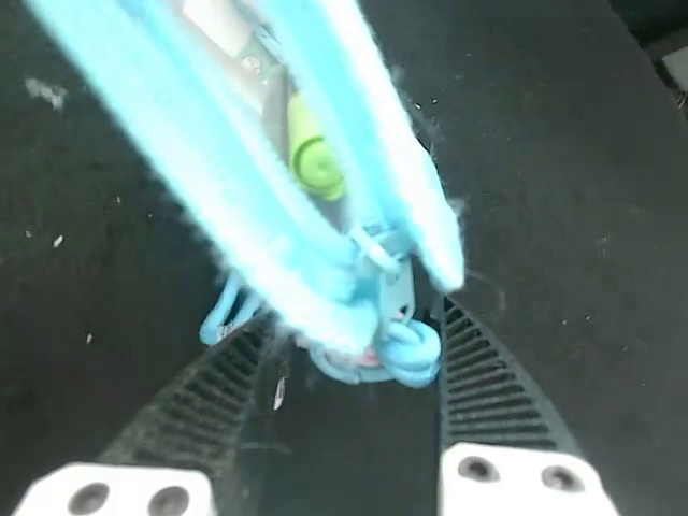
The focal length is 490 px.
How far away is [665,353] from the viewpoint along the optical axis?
0.30m

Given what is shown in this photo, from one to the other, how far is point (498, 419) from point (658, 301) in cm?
27.1

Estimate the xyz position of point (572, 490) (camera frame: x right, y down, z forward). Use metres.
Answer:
(0.037, 0.037, 0.076)

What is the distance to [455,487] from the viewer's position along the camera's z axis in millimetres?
75

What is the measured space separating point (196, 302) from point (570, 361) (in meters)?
0.20

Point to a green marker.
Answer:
(318, 161)

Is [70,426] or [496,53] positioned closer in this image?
[70,426]

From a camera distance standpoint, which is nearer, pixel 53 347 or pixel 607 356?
pixel 53 347

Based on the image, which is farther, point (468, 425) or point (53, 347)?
point (53, 347)

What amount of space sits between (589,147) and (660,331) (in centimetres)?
12.2

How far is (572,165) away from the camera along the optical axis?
0.31 metres

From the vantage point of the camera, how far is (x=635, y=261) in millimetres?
306

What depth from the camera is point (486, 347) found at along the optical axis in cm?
11.0

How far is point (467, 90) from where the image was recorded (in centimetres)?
29.4

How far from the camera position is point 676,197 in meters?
0.34

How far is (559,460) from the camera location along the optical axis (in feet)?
0.26

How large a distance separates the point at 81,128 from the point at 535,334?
0.25m

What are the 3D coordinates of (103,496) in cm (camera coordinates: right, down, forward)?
(-3.5, 3.7, 7.4)
